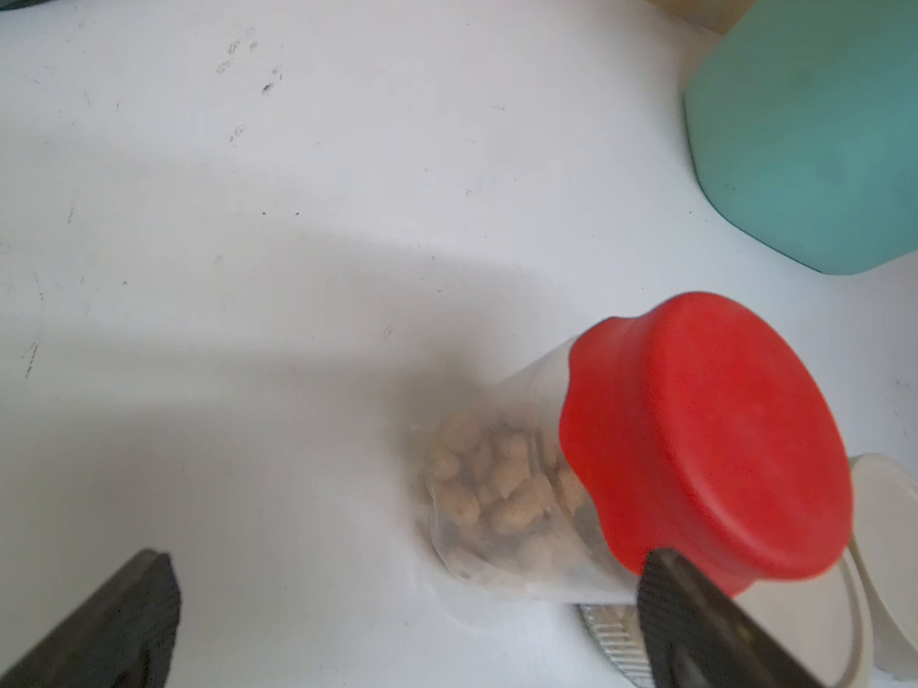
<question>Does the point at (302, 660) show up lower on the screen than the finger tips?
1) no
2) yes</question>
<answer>2</answer>
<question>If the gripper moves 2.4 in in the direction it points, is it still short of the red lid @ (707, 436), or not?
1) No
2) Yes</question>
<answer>1</answer>
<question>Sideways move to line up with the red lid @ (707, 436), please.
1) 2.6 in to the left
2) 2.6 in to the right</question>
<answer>2</answer>
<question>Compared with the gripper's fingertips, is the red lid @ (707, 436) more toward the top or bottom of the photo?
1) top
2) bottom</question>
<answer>1</answer>
